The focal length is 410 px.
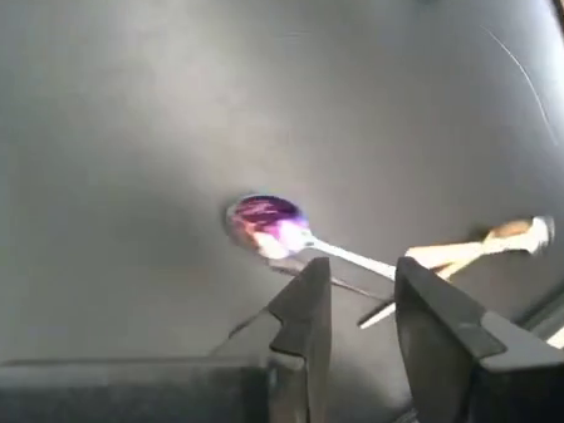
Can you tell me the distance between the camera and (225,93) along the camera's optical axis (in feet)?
0.99

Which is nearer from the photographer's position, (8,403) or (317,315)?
(8,403)

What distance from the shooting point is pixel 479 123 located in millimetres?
351

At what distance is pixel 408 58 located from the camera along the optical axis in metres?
0.33

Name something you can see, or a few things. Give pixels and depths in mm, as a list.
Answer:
- purple iridescent spoon (269, 224): 299 mm

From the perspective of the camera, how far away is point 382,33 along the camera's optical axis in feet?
1.07

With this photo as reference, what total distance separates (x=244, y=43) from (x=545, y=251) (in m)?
0.34

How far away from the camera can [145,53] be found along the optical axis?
0.29m

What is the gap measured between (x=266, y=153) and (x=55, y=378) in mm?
280

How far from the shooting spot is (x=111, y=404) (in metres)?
0.04

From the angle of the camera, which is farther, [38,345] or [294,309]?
[38,345]

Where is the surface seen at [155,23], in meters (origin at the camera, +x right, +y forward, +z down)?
(-0.086, 0.290, -0.129)

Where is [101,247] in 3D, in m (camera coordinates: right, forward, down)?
(-0.120, 0.289, 0.025)

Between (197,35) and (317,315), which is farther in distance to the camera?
(197,35)

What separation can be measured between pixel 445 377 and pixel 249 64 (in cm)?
27.5

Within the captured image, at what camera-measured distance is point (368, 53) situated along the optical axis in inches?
12.81

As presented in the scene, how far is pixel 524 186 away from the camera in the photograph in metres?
0.36

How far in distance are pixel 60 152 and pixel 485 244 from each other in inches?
13.30
